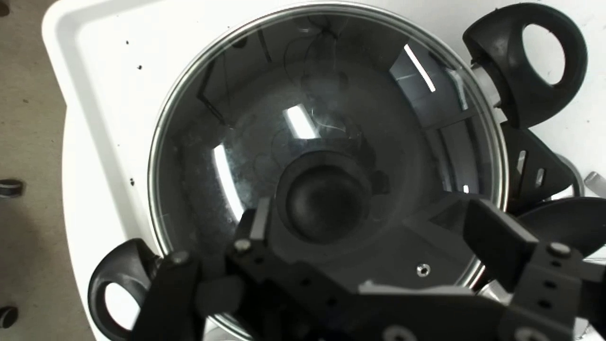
Input: Tell me how far into the scene the spot at (104, 213) sits, measured from the camera.
Output: About 34.8 cm
Input: Give me the range from the camera to the spot at (574, 291).
Output: About 8.9 cm
Input: How far from the camera would you say the spot at (279, 296) is?
Output: About 9.2 cm
Input: What's the distance to the spot at (84, 178) from the camera position?
Output: About 34.7 cm
